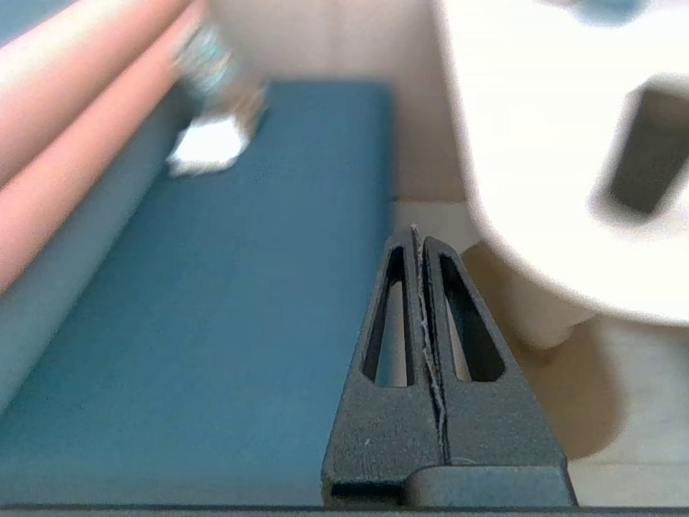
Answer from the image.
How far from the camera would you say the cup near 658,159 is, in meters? Approximately 0.395 meters.
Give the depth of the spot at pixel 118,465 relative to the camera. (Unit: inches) Approximately 23.4 inches.
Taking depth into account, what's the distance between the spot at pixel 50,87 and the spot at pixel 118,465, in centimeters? Approximately 52.5 centimeters.
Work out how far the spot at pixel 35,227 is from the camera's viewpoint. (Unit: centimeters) Approximately 64.1 centimeters.
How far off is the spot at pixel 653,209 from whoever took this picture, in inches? Approximately 17.1 inches.
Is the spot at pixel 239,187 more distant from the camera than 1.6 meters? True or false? False.
